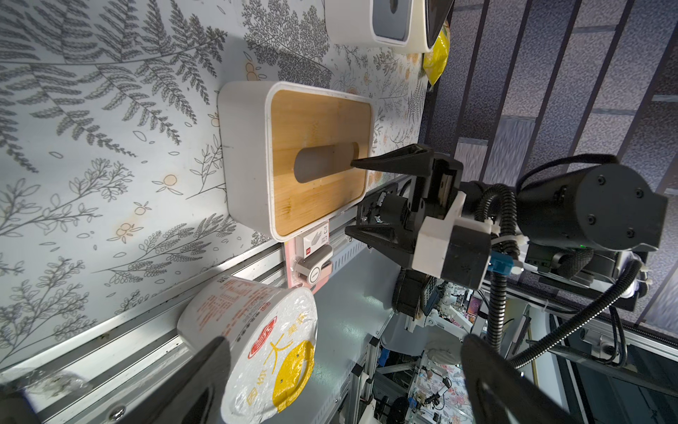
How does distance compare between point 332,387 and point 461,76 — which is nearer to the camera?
point 332,387

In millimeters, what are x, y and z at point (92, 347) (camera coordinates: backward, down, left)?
(-164, 88, 172)

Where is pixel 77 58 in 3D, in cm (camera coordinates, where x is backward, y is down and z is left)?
(-12.7, -7.6, 14.2)

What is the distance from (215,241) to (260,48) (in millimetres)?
170

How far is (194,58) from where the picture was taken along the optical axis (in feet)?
0.566

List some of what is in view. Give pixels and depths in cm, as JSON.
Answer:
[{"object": "wood-lidded tissue box", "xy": [315, 160], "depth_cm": 22.9}]

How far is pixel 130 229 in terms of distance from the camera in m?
0.165

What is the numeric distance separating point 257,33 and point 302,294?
0.215 metres

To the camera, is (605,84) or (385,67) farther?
(605,84)

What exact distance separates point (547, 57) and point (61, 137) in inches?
32.85

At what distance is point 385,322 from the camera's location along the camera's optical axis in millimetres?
918

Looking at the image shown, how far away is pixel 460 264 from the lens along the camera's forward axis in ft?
0.522

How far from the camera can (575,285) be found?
9.80 inches

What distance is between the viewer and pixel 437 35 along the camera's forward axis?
1.316ft

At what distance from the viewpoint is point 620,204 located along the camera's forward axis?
0.553ft

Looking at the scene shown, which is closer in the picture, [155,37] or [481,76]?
[155,37]

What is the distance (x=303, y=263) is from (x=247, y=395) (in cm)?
16.5

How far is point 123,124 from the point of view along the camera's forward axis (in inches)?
5.86
